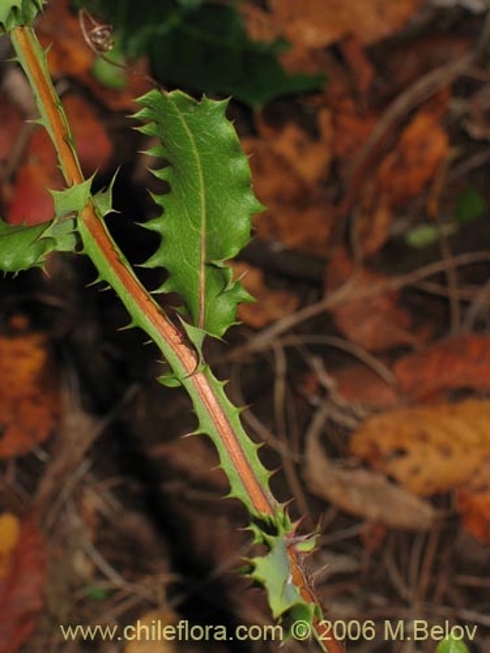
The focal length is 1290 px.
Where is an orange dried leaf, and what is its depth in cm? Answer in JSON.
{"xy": [365, 493], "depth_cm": 37.9}
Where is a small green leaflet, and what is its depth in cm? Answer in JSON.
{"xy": [199, 205], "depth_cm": 22.3}
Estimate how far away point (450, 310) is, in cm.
41.9
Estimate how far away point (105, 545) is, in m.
0.382
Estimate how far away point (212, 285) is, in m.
0.224
